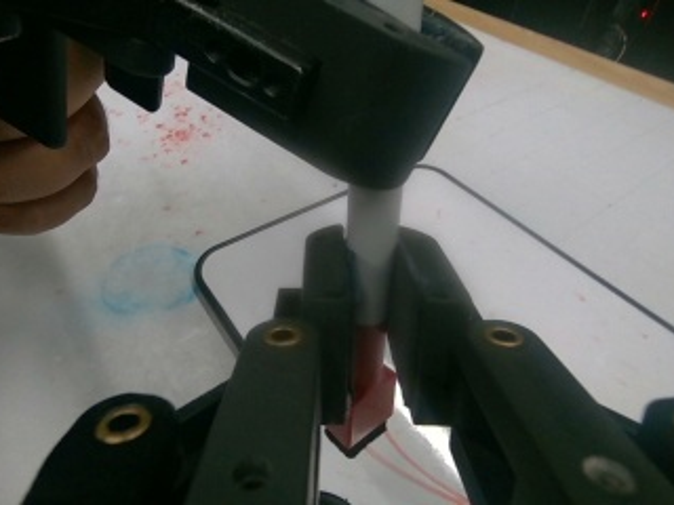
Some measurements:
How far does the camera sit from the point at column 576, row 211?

roughly 26.3 centimeters

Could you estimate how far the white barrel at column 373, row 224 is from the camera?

roughly 8.6 centimeters

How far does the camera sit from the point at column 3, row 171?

roughly 13.2 centimeters

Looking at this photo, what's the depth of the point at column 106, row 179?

roughly 27.0 centimeters

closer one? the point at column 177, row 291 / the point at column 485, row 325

the point at column 485, row 325

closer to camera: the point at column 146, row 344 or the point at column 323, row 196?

the point at column 146, row 344

